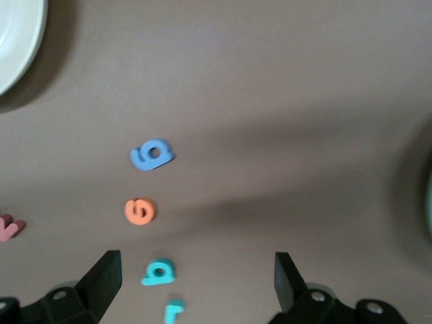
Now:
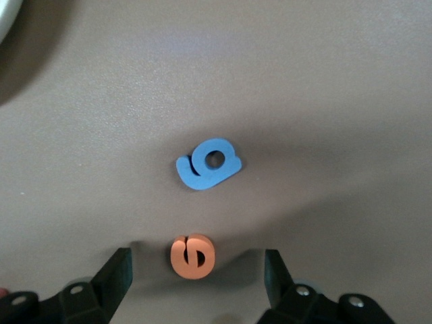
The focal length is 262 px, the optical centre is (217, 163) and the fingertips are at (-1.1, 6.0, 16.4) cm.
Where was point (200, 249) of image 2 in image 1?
[143, 207]
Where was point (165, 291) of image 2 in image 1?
[120, 231]
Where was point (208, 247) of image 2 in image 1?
[149, 206]
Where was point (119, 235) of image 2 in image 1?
[95, 194]
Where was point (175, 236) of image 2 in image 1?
[130, 197]
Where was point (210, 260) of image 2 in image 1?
[150, 214]
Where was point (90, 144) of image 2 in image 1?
[78, 135]
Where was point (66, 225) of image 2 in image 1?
[61, 184]
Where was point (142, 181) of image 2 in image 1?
[109, 162]
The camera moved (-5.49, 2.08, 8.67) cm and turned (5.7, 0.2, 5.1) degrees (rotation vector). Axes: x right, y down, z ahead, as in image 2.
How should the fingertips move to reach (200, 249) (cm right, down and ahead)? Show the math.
In image 1: (143, 207)
Lens distortion: small
Without the rotation = (143, 207) rotated by (-5.7, -0.2, -5.1) degrees = (146, 241)
Disparity in x = 146 - 200 = -54 px
Pixels from centre = 146 - 217 = -71 px
Depth = (focal length * move right - pixels from centre * move ahead) / disparity = (262 * (-5.49) - (-71) * 8.67) / (-54) = (-1438.38 - (-615.57)) / (-54) = -822.81 / (-54) = 15.2 cm
Right of the camera = (x - centre x) * depth / focal length = (200 - 217) * 15.2 / 262 = -1.0 cm
Down from the camera = (y - centre y) * depth / focal length = (249 - 163) * 15.2 / 262 = 5.0 cm
Offset = (right, down, depth) - fingertips = (-1.0, 5.0, 15.2) - (-1.1, 6.0, 16.4) = (0.1, -1.0, -1.2) cm
If I closed now, would that point be between the fingertips? maybe
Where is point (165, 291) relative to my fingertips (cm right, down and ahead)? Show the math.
In image 1: (120, 231)
Lens distortion: small
Without the rotation = (120, 231) rotated by (-5.7, -0.2, -5.1) degrees = (124, 269)
Disparity in x = 124 - 165 = -41 px
Pixels from centre = 124 - 217 = -93 px
Depth = (focal length * move right - pixels from centre * move ahead) / disparity = (262 * (-5.49) - (-93) * 8.67) / (-41) = (-1438.38 - (-806.31)) / (-41) = -632.07 / (-41) = 15.4 cm
Right of the camera = (x - centre x) * depth / focal length = (165 - 217) * 15.4 / 262 = -3.1 cm
Down from the camera = (y - centre y) * depth / focal length = (291 - 163) * 15.4 / 262 = 7.5 cm
Offset = (right, down, depth) - fingertips = (-3.1, 7.5, 15.4) - (-1.1, 6.0, 16.4) = (-2.0, 1.5, -1.0) cm
If I closed now, would that point be between the fingertips? maybe
